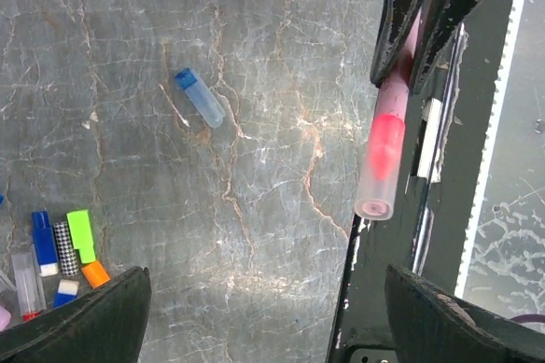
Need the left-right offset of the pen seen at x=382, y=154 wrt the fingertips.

1.6 inches to the right

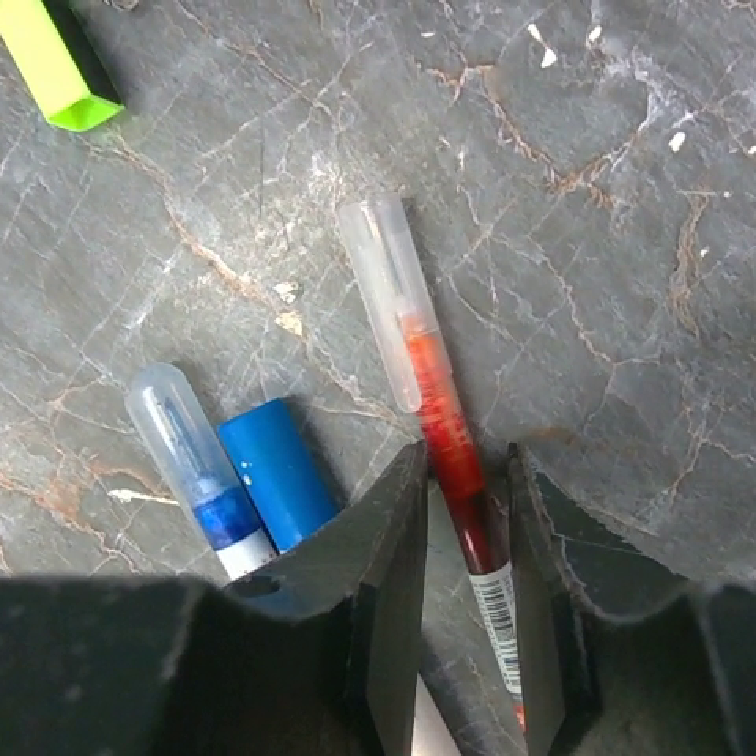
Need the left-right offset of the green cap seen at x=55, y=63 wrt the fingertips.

3.3 inches to the left

